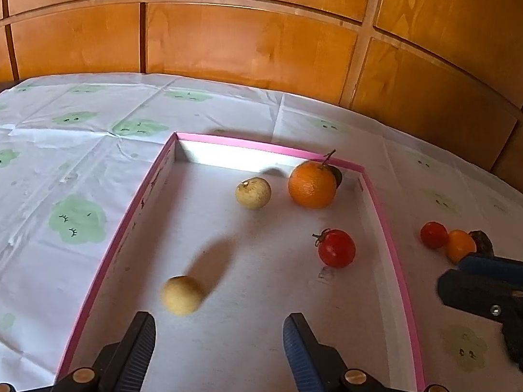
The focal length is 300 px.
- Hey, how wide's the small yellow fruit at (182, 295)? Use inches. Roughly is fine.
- I'd estimate 1 inch.
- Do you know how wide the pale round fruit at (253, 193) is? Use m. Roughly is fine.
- Maybe 0.03 meters.
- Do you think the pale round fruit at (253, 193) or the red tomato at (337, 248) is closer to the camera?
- The closer one is the red tomato.
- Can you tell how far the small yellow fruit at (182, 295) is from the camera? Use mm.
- Estimated at 169 millimeters.
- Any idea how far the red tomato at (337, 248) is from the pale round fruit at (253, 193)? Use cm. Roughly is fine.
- The distance is about 8 centimeters.
